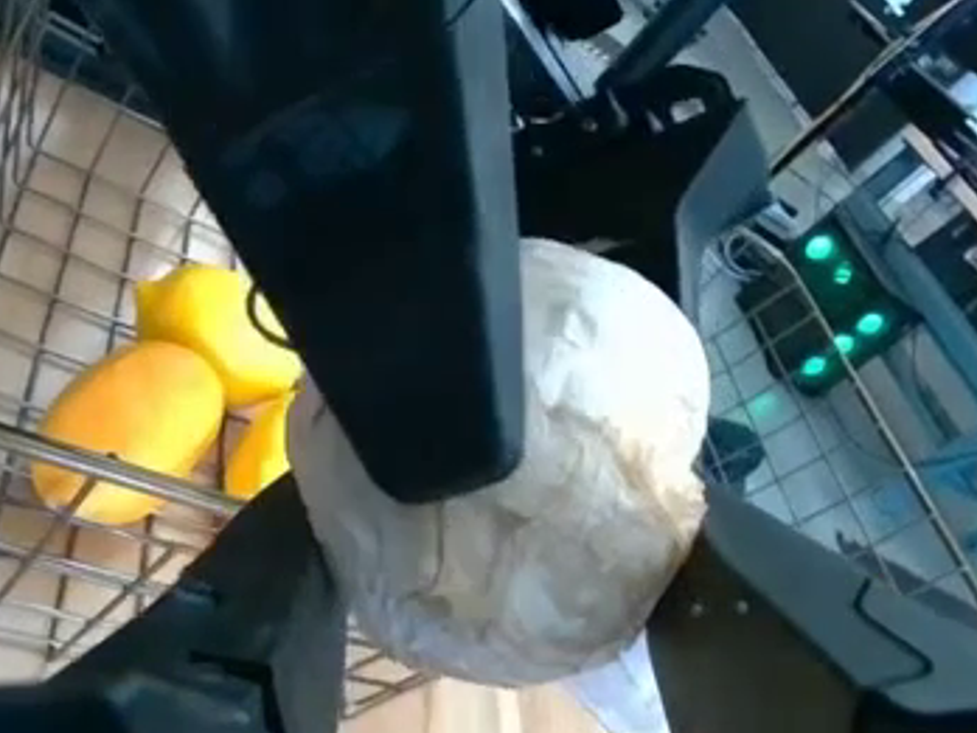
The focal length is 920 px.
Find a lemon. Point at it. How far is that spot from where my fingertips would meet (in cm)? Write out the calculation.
Where the fingertips would meet: pixel (486, 515), depth ≈ 10.9 cm
Lemon: pixel (192, 301), depth ≈ 34.1 cm
Ahead = object depth - fingertip depth = 34.1 - 10.9 = 23.2 cm
Right of the fingertips ≈ -8.7 cm
Down from the fingertips ≈ -4.0 cm
Straight-line distance = √(ahead² + right² + down²) = √(23.2² + (-8.7)² + (-4.0)²) = 25.1 cm
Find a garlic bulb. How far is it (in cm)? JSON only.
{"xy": [503, 579], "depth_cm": 8.1}
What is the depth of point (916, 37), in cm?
275.3
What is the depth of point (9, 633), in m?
0.262
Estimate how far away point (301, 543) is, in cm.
8.4
